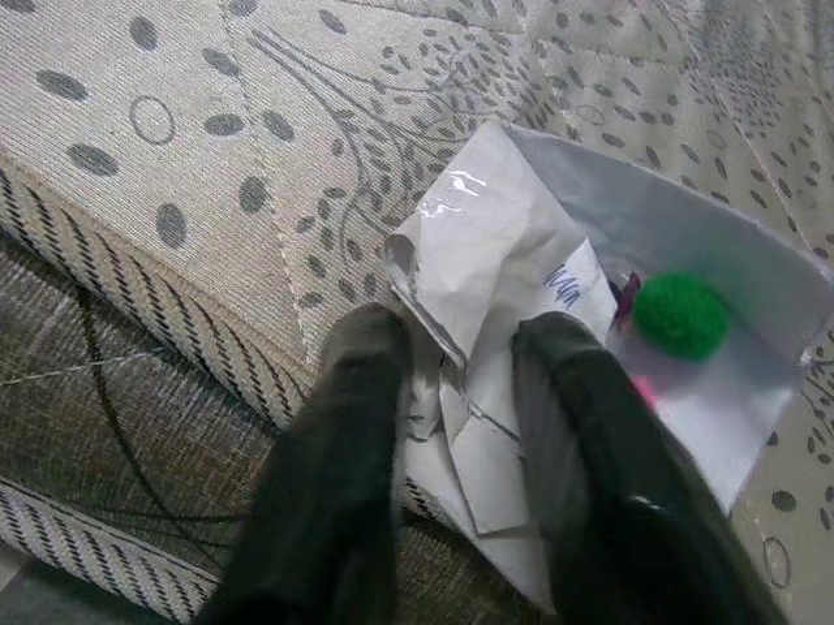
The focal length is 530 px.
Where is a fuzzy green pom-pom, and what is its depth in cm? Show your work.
Location: (680, 315)
Opposite edges: (657, 348), (703, 283)
Span in the image = √((703 − 657)² + (348 − 283)²) = 80 px
Physical span ≈ 1.6 cm
Distance = focal length × physical span ÷ span in the image = 530 × 1.6 ÷ 80 = 10.6 cm
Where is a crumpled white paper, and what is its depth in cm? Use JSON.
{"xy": [521, 301], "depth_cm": 11.4}
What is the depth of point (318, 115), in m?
0.118
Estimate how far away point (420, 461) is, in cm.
9.7
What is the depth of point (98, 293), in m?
0.086
